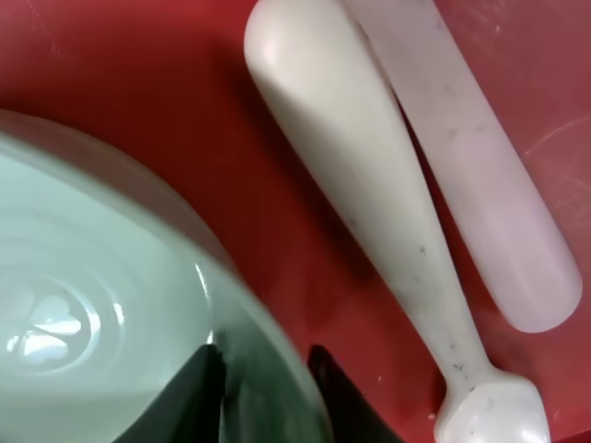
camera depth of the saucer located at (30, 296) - 8.6 centimetres
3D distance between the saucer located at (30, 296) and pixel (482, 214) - 10.3 centimetres
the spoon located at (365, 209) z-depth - 8.4 centimetres
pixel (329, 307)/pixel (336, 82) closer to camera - pixel (336, 82)
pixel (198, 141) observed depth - 8.2 centimetres
